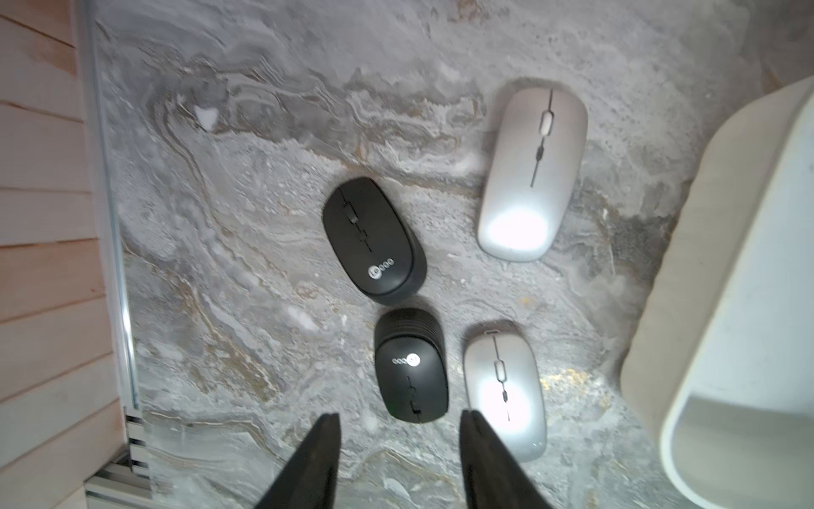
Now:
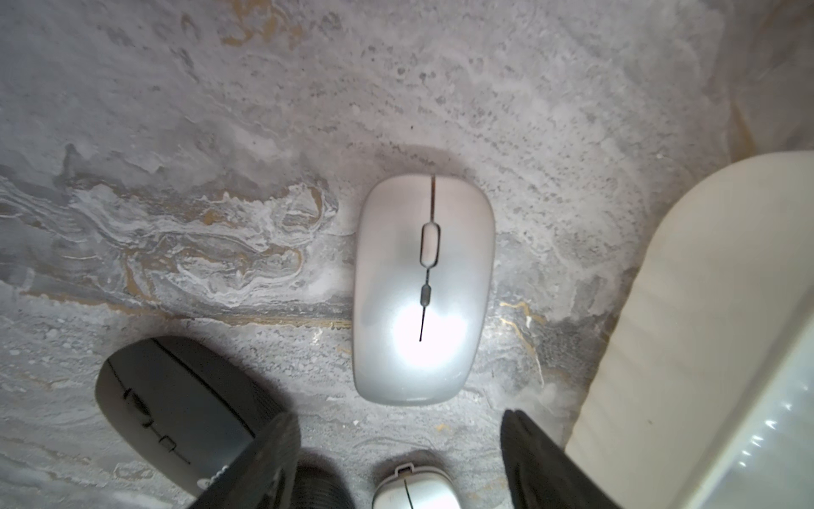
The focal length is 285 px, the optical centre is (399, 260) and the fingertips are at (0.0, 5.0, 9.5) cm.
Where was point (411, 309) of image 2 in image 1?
[526, 169]
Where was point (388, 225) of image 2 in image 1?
[519, 115]
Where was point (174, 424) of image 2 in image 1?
[369, 224]
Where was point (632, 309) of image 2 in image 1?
[690, 204]
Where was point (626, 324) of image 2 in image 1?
[685, 215]
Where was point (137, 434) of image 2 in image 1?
[341, 234]
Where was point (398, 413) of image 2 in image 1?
[495, 279]
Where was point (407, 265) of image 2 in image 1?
[529, 137]
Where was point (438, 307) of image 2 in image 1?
[545, 170]
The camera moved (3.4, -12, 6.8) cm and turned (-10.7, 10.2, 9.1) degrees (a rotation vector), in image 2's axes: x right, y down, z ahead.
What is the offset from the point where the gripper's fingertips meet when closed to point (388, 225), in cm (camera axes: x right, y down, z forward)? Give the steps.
Match in image 1: (519, 115)
Lens distortion: small, but non-square pixels can throw off triangulation
Depth ≈ 11.2 cm
Right of the camera = (x - centre x) × depth / focal length = (388 - 399) × 11.2 / 285 = -0.4 cm
Down from the camera = (y - centre y) × depth / focal length = (225 - 260) × 11.2 / 285 = -1.4 cm
Offset = (right, down, depth) - fingertips = (-0.4, -1.4, 11.2) - (0.0, 5.0, 9.5) = (-0.4, -6.4, 1.7) cm
Between the fingers? no
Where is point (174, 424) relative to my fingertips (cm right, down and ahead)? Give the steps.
Match in image 1: (369, 224)
Lens distortion: small
With the camera's turn undone = (369, 224) rotated by (10.7, -10.2, -9.1) degrees = (303, 176)
Parallax in y = 176 - 424 = -248 px
Pixels from centre = 176 - 260 = -84 px
Depth = (focal length × move down - pixels from centre × move ahead) / parallax = (285 × (-12) - (-84) × 6.8) / (-248) = (-3420 - (-571.2)) / (-248) = -2848.8 / (-248) = 11.5 cm
Right of the camera ≈ -9.1 cm
Down from the camera ≈ 6.2 cm
Offset = (right, down, depth) - fingertips = (-9.1, 6.2, 11.5) - (0.0, 5.0, 9.5) = (-9.1, 1.2, 2.0) cm
Between the fingers? no
